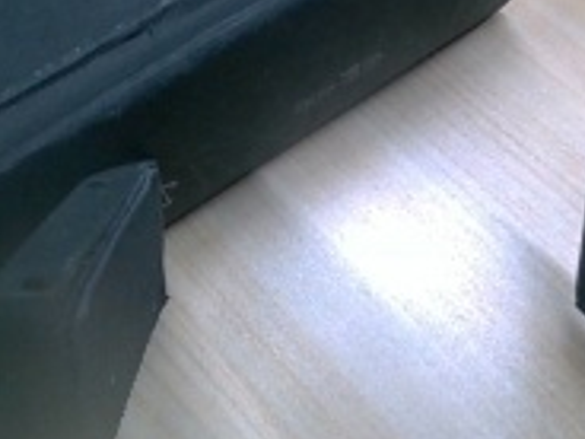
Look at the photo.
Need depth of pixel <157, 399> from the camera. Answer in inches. about 4.5 in
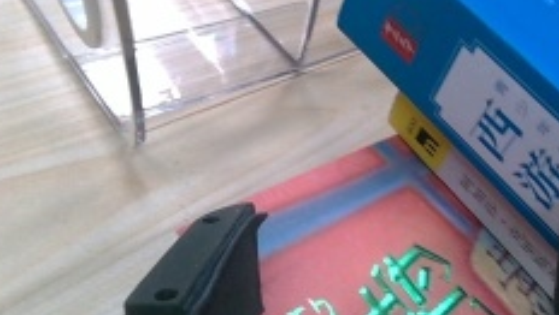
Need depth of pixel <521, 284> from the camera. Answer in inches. about 4.4 in
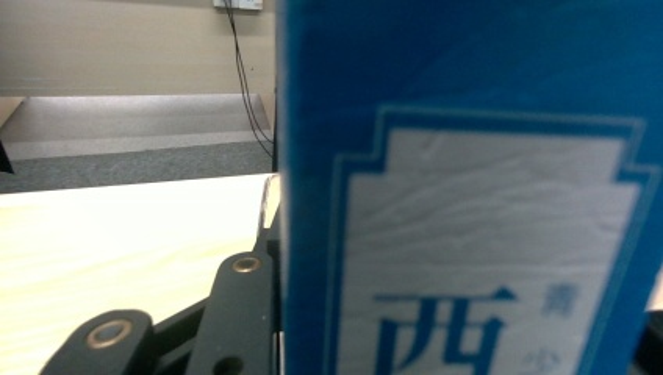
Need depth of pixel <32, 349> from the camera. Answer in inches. about 9.3 in
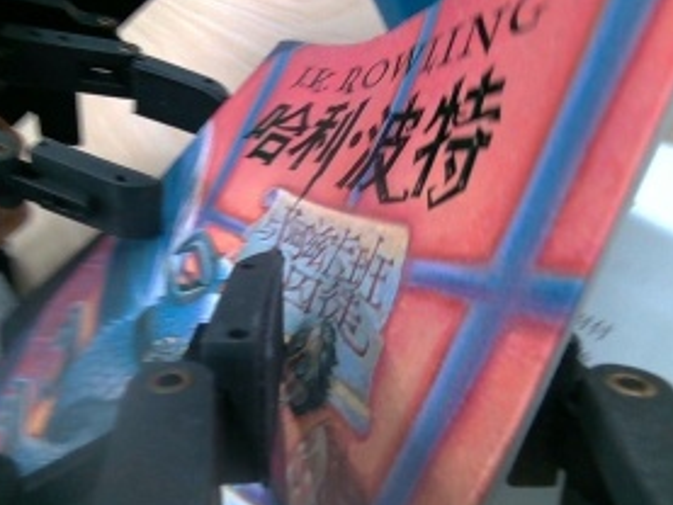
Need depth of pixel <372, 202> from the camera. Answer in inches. about 4.7 in
